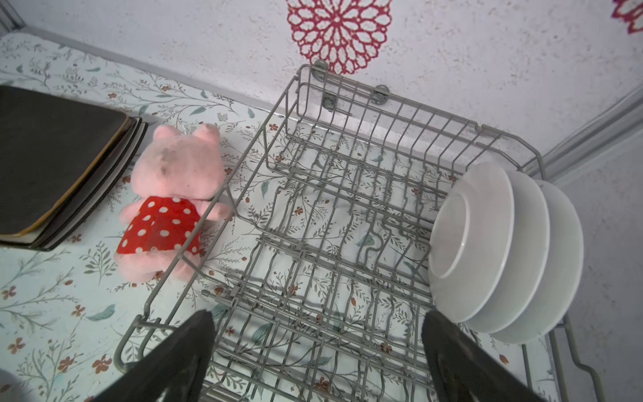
How far away from the viewer does the dish rack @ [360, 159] sit (inches)? No need to be exact.
Answer:
17
Relative to the TCP, is the dish rack off to the right?
Answer:
yes
